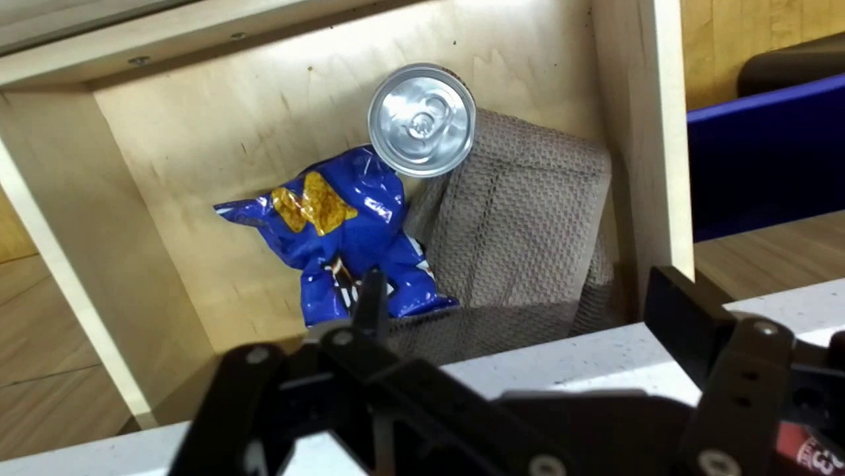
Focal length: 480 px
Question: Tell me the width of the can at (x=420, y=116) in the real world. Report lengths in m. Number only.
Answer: 0.053

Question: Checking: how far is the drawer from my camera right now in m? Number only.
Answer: 0.340

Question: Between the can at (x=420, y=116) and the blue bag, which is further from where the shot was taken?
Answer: blue bag

